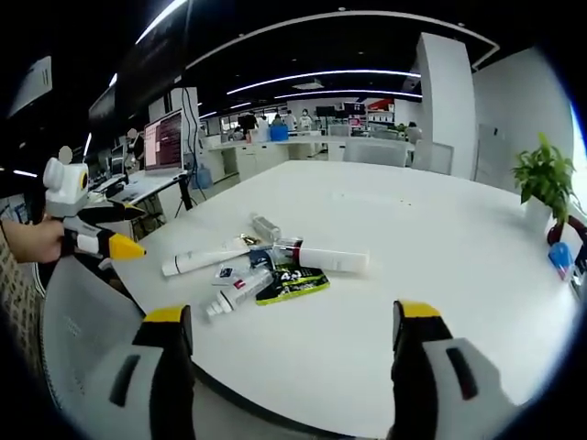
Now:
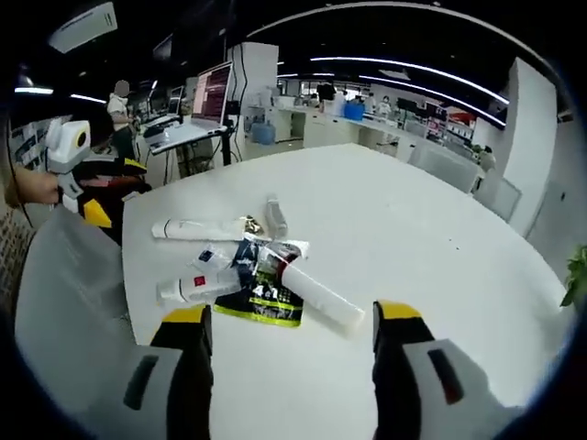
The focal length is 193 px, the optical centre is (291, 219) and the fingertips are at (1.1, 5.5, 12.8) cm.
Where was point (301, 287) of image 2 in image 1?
[317, 259]
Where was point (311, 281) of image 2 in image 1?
[322, 252]
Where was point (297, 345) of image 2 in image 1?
[335, 297]
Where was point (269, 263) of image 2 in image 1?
[282, 256]
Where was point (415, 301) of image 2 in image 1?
[405, 253]
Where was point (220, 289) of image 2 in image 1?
[258, 283]
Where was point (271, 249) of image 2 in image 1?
[280, 245]
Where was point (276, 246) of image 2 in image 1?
[282, 242]
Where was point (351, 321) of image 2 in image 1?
[361, 264]
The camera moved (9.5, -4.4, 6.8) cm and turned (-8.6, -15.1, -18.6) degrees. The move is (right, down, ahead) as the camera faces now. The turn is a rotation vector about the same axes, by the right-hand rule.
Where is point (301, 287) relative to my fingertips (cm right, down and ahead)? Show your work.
Match in image 1: (317, 259)
Lens distortion: small
With the camera's turn undone = (317, 259) rotated by (8.6, 15.1, 18.6) degrees = (359, 246)
Parallax in x = 359 - 301 = 58 px
Pixels from centre = 359 - 291 = 68 px
Depth = (focal length · move right - pixels from centre · move ahead) / parallax = (193 · 9.5 - 68 · 6.8) / 58 = (1833.5 - 462.4) / 58 = 1371.1 / 58 = 23.6 cm
Right of the camera ≈ 1.2 cm
Down from the camera ≈ 8.7 cm
Offset = (right, down, depth) - fingertips = (1.2, 8.7, 23.6) - (1.1, 5.5, 12.8) = (0.1, 3.2, 10.8) cm
Between the fingers? no
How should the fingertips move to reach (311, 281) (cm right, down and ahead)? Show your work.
Match in image 1: (322, 252)
Lens distortion: small
With the camera's turn undone = (322, 252) rotated by (8.6, 15.1, 18.6) degrees = (367, 241)
Parallax in x = 367 - 311 = 56 px
Pixels from centre = 367 - 291 = 76 px
Depth = (focal length · move right - pixels from centre · move ahead) / parallax = (193 · 9.5 - 76 · 6.8) / 56 = (1833.5 - 516.8) / 56 = 1316.7 / 56 = 23.5 cm
Right of the camera ≈ 2.5 cm
Down from the camera ≈ 7.9 cm
Offset = (right, down, depth) - fingertips = (2.5, 7.9, 23.5) - (1.1, 5.5, 12.8) = (1.4, 2.4, 10.7) cm
Between the fingers? no
